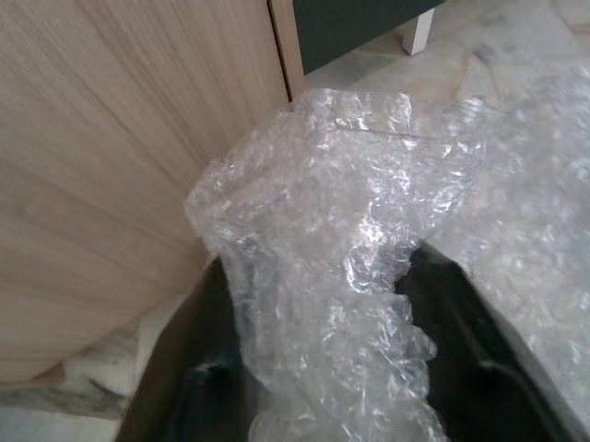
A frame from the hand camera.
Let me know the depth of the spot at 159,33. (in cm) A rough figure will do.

22 centimeters.

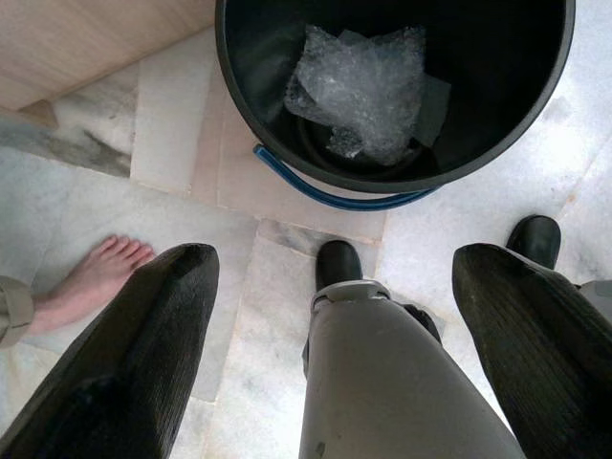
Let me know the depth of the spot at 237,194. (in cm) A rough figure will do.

61 centimeters.

